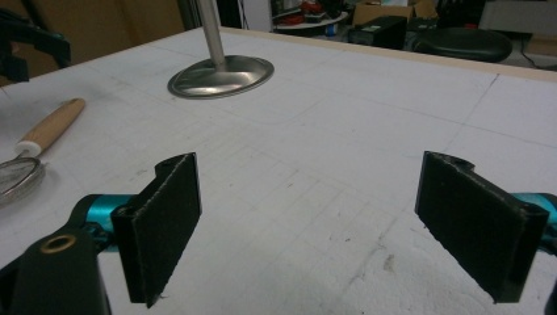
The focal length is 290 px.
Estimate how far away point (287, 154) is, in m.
0.240
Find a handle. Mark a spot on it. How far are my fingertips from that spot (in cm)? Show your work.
Where the fingertips would meet: pixel (300, 173), depth ≈ 11.2 cm
Handle: pixel (45, 133), depth ≈ 28.5 cm
Ahead = object depth - fingertip depth = 28.5 - 11.2 = 17.3 cm
Right of the fingertips ≈ -24.3 cm
Down from the fingertips ≈ -3.1 cm
Total distance = √(ahead² + right² + down²) = √(17.3² + (-24.3)² + (-3.1)²) = 30.0 cm
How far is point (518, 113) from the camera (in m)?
0.252
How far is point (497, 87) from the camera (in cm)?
29.5
